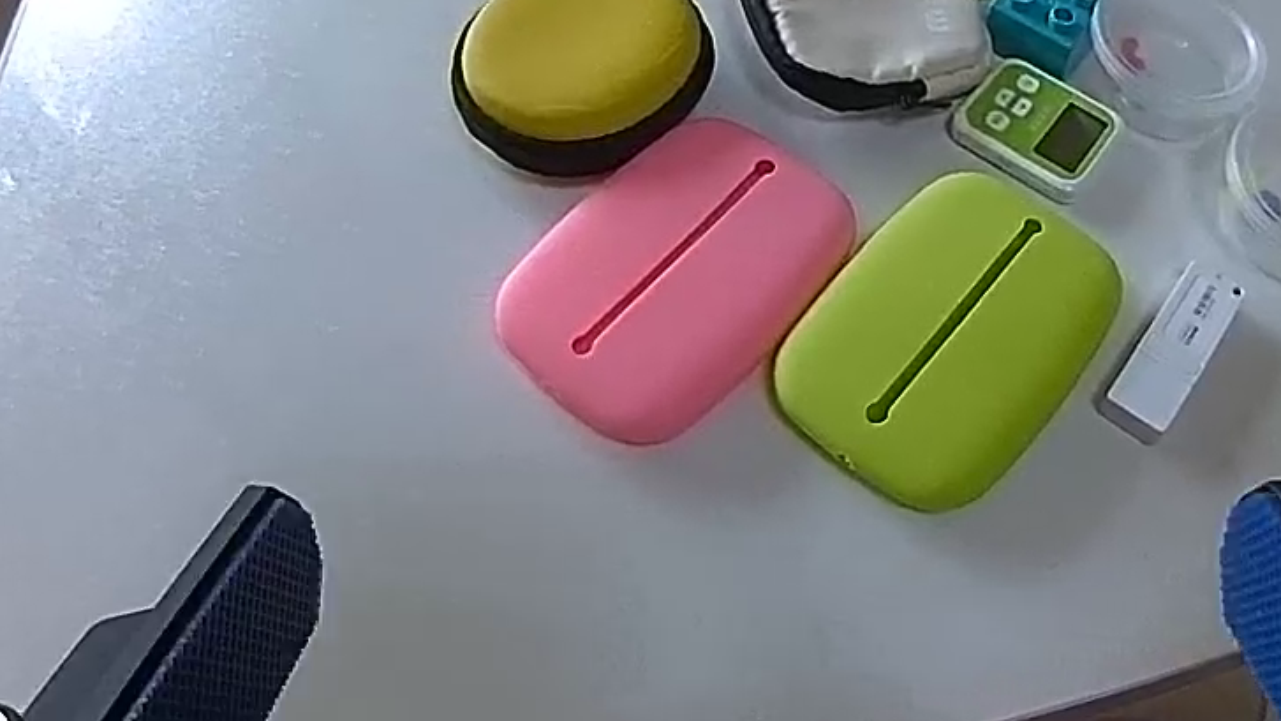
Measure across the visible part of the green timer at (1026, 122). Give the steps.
Actual size ~ 4.5 cm
Edge pixels: (975, 91), (1098, 165)
Size in pixels = sqrt((1098 - 975)**2 + (165 - 91)**2) = 144 px
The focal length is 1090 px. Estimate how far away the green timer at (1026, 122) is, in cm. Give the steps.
Distance = focal length * actual size / size in pixels = 1090 * 4.5 / 144 = 34.1 cm
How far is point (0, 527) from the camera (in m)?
0.246
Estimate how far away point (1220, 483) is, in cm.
27.0
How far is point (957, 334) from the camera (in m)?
0.277
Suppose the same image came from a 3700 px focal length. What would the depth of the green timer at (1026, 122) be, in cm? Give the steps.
Distance = focal length * actual size / size in pixels = 3700 * 4.5 / 144 = 115.6 cm
